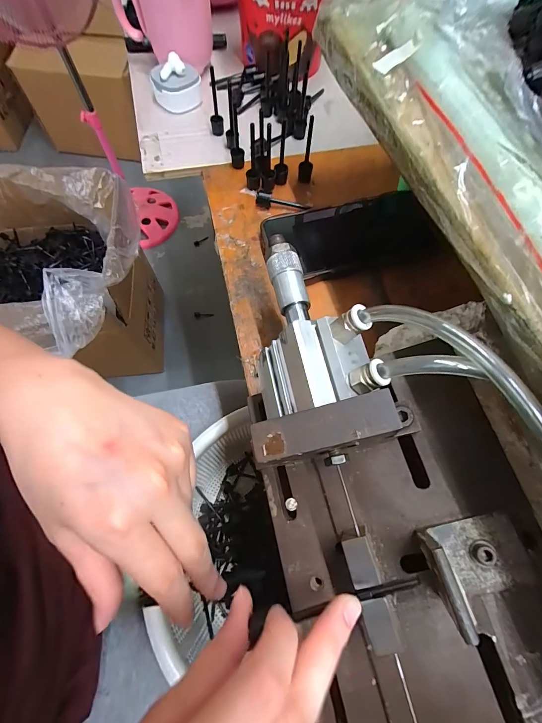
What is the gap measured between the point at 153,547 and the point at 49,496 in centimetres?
5.0

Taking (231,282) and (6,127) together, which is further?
(6,127)

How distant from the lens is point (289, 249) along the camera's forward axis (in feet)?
0.735

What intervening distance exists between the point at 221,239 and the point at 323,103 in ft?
0.839

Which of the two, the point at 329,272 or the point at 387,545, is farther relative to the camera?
the point at 329,272

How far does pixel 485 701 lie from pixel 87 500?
0.217 m

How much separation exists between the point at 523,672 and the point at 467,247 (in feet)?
0.698

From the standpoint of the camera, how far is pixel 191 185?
46.76 inches

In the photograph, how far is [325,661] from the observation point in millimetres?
131

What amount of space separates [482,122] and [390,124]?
52 mm

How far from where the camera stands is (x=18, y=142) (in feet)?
4.615

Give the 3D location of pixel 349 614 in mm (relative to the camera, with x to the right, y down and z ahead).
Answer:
(37, 118, 149)

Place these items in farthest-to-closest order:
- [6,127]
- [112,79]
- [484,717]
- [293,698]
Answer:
1. [6,127]
2. [112,79]
3. [484,717]
4. [293,698]

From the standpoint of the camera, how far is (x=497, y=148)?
15.3cm

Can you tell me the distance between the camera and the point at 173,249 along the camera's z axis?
1196mm

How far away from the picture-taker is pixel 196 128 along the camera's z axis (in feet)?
1.264

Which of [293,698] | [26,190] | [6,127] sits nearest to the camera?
[293,698]

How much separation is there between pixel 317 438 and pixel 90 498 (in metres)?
0.101

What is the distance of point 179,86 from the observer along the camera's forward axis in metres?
0.371

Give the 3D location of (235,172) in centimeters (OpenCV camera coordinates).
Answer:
(-3.9, -20.8, 35.1)

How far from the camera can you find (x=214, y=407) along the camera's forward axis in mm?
467

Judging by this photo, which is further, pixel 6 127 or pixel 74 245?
pixel 6 127

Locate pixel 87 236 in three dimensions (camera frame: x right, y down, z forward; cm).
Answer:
(-49.3, -33.5, 85.4)
